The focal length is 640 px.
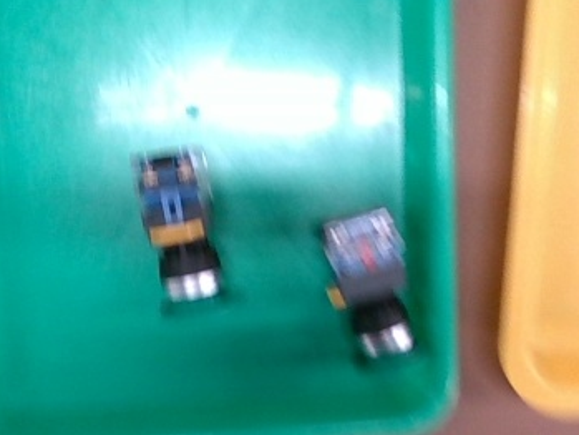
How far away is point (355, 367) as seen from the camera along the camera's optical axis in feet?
1.117

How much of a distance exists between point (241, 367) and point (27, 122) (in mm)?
162

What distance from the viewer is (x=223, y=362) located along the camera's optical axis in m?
0.338

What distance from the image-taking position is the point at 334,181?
0.331 m

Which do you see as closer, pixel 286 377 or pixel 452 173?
pixel 452 173

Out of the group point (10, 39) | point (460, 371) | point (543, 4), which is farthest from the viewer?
point (460, 371)

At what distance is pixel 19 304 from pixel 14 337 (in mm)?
17

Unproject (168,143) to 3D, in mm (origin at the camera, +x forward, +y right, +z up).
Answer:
(326, -60, 37)

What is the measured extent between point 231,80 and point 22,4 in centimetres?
10.4

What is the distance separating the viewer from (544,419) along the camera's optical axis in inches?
13.67

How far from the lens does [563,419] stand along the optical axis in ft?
1.140

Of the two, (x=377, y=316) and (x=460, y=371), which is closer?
(x=377, y=316)

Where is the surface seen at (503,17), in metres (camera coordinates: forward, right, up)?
(0.323, 0.110, 0.103)

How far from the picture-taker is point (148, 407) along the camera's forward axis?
335 millimetres

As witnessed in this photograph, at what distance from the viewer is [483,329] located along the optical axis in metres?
0.341

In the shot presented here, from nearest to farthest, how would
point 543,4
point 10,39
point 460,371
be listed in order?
point 543,4
point 10,39
point 460,371

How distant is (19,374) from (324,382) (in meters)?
0.156

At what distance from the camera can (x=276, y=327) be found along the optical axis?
0.337 meters

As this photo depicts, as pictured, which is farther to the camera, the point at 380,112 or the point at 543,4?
the point at 380,112

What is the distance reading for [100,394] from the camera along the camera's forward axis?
1.106 feet

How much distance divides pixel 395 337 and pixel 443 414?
7.1cm

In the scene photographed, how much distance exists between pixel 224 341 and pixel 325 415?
65mm

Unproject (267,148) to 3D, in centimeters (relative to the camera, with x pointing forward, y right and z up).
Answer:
(32.8, -1.0, 3.5)
